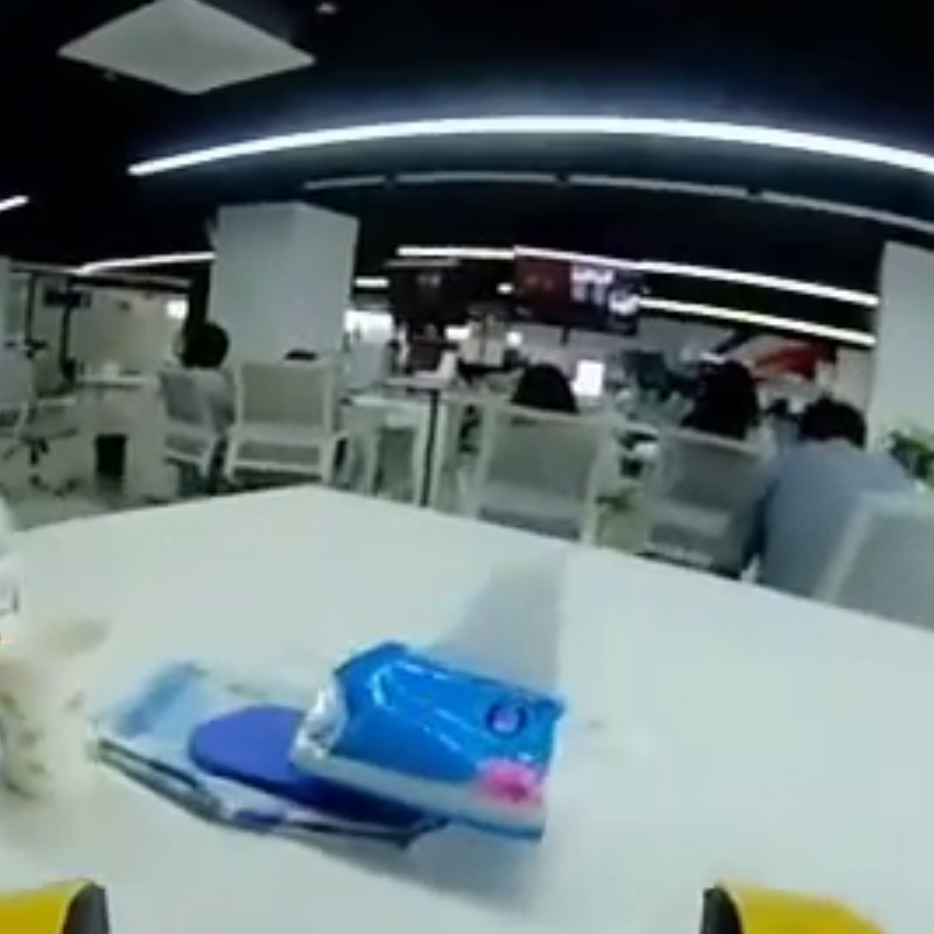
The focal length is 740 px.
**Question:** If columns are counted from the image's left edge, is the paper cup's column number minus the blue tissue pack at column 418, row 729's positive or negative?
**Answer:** negative

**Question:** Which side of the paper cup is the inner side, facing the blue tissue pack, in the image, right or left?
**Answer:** right

